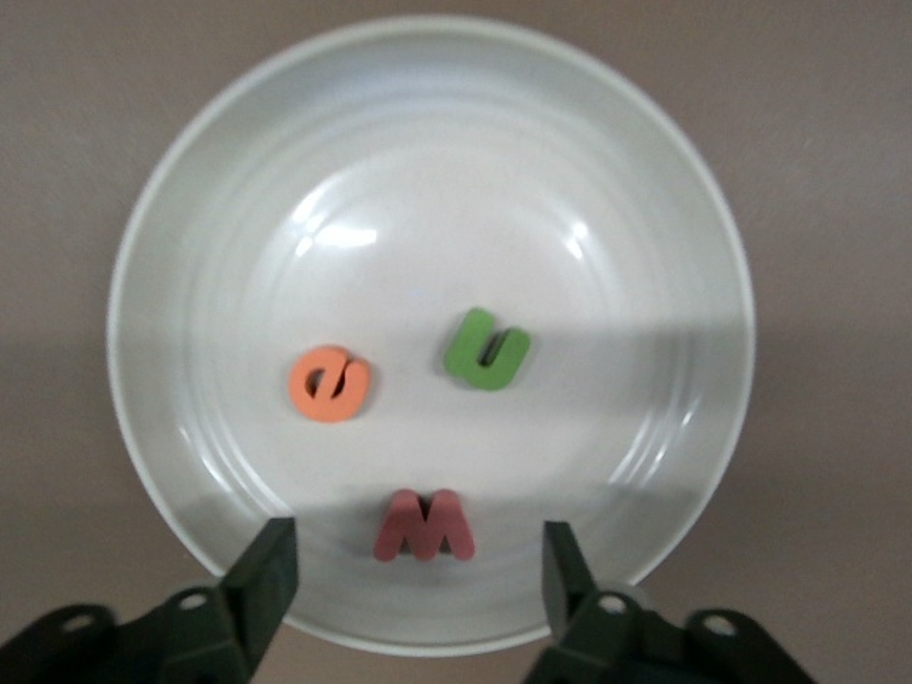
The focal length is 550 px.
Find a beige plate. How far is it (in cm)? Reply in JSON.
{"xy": [428, 185], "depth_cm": 18.1}
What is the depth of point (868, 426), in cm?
20.9
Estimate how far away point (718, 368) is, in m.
0.181
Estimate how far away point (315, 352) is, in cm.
18.3
